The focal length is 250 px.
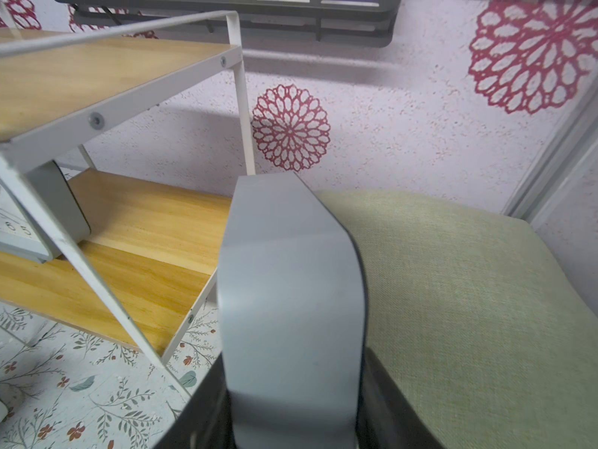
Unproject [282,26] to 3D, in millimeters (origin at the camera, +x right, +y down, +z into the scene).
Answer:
(-22, -240, 322)

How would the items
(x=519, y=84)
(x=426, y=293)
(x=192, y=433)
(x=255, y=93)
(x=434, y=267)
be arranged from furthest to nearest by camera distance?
1. (x=255, y=93)
2. (x=519, y=84)
3. (x=434, y=267)
4. (x=426, y=293)
5. (x=192, y=433)

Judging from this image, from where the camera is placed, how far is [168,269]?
267 mm

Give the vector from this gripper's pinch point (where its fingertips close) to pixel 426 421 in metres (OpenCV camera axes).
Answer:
(0.109, 0.107, 0.121)

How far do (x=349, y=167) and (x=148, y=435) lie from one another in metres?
0.509

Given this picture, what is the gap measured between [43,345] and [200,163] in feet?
1.389

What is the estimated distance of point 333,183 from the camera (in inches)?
22.46

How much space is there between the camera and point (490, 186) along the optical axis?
48.7 centimetres

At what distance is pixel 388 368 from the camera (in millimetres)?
238

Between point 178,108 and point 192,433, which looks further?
point 178,108

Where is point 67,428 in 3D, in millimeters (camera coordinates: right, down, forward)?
(-278, 227, 303)

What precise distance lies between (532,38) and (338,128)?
29.8cm

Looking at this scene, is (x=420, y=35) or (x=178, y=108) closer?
(x=420, y=35)

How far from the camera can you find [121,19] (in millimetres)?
365

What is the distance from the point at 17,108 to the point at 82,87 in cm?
3.3

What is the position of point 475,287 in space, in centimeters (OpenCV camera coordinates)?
(19.4, 6.4, 27.6)

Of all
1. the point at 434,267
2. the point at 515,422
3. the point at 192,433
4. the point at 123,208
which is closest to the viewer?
the point at 192,433

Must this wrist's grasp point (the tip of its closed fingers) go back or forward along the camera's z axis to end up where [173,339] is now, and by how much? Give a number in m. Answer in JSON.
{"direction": "forward", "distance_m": 0.121}

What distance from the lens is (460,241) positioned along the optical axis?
1.071 feet

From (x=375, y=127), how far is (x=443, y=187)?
7.24 inches

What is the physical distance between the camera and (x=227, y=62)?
21.9 cm

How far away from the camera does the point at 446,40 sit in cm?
37.4

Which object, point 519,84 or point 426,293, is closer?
point 426,293

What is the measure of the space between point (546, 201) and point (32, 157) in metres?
0.628

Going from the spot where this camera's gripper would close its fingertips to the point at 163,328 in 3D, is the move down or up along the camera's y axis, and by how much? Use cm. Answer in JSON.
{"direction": "down", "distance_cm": 3.7}

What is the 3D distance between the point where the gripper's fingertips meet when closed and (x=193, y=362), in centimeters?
33.0

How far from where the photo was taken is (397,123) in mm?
461
